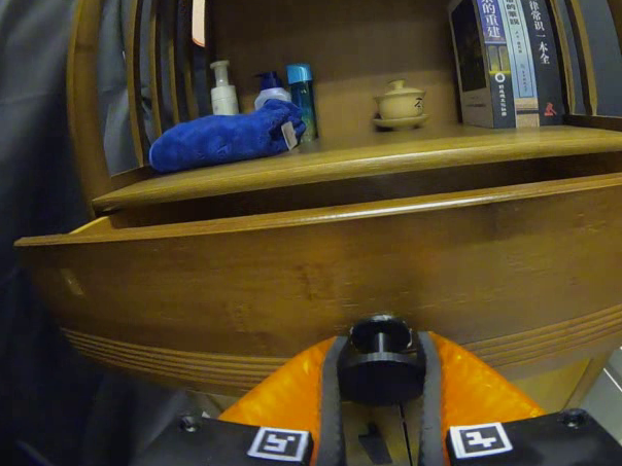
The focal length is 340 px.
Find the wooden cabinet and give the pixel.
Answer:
(92, 61)

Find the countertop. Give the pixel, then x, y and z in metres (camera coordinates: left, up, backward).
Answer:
[385,153], at (-0.063, 0.078, -0.278)

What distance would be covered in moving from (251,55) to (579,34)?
1.944ft

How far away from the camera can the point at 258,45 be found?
0.585 metres

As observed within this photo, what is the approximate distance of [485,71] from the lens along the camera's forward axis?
14.65 inches

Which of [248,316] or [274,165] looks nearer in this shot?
[248,316]

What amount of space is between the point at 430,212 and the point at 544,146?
19.9cm

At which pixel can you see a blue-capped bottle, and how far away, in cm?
(303, 97), 55.7 cm

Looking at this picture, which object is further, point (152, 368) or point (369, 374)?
point (152, 368)

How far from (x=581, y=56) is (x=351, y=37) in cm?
42.9

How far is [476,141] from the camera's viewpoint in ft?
0.929

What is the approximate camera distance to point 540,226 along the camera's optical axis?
0.126 m

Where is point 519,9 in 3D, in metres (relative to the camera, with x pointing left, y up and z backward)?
(-0.269, 0.358, -0.298)

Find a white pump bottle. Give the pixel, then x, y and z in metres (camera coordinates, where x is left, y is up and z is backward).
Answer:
[222, 90], at (0.180, 0.301, -0.573)

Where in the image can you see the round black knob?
(380,361)

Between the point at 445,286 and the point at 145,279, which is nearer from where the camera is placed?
the point at 445,286

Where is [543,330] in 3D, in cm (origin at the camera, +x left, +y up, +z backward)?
(-12.4, -6.7, -14.8)

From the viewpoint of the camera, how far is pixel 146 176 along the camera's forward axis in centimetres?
41.3

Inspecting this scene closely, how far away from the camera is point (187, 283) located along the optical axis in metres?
0.169

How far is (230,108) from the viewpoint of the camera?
1.943 ft

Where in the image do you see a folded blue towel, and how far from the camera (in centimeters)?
[220,138], 39.8 centimeters

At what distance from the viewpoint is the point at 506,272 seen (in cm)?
13.8

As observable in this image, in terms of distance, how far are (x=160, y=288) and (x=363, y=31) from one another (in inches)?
24.71
